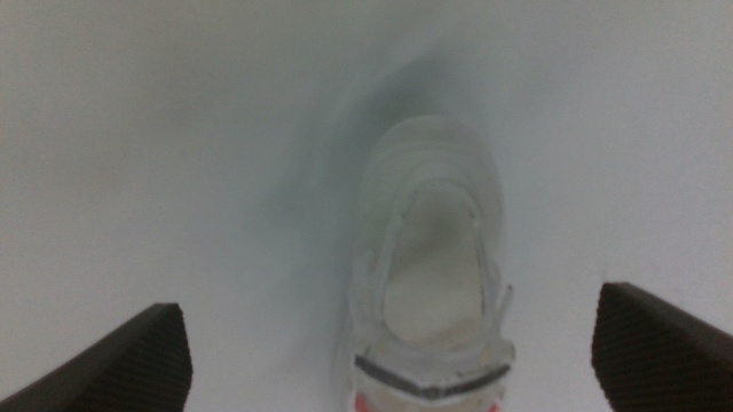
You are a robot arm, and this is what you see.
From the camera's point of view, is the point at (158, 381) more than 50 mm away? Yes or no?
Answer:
yes
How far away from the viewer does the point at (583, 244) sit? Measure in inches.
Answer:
The camera is 7.1 in from the point at (583, 244).
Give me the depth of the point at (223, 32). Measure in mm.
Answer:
It's roughly 173 mm from the lens.
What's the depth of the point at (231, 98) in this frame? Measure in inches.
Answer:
Somewhere near 6.9 in.
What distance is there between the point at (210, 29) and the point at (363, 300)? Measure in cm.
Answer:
My estimate is 10.7 cm.
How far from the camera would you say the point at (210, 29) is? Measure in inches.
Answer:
It's 6.8 in away.
